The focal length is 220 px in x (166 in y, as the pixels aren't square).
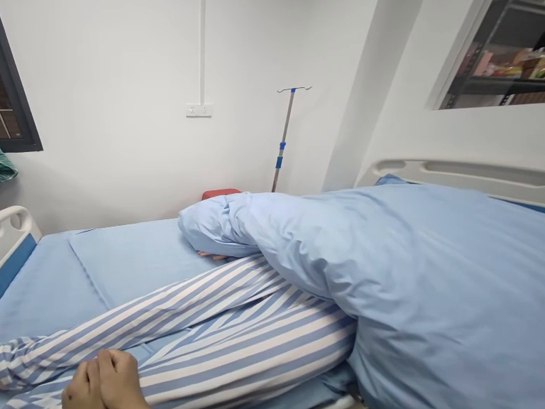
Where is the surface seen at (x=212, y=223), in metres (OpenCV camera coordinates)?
(-0.192, 0.085, 0.730)

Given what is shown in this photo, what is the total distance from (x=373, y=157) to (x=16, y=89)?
6.885 feet

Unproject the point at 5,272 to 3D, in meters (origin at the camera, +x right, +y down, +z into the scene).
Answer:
(-0.820, 0.304, 0.455)

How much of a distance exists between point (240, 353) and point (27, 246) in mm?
902

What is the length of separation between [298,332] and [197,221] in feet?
1.518

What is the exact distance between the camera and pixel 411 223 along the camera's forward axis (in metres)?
0.644

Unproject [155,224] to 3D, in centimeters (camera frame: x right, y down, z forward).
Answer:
(-56.8, 14.4, 100.3)

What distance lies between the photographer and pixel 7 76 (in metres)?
0.637

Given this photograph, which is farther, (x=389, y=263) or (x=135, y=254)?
(x=135, y=254)

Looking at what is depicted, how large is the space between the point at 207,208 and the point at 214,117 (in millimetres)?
1011

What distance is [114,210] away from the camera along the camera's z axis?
130.1cm

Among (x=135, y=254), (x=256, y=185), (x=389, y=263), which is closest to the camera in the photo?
(x=389, y=263)

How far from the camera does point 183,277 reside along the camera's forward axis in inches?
28.19

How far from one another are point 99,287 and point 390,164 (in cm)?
172.8

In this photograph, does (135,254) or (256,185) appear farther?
(256,185)

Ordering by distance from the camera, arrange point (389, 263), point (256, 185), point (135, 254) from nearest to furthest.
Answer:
point (389, 263), point (135, 254), point (256, 185)

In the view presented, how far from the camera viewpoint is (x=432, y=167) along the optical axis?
160.3cm

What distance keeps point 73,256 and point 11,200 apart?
0.913 m

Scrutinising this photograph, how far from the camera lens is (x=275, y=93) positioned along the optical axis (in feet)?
4.694

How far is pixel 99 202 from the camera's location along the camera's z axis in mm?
1319

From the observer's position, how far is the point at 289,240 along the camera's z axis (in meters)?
0.593

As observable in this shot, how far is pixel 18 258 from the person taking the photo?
0.529 metres
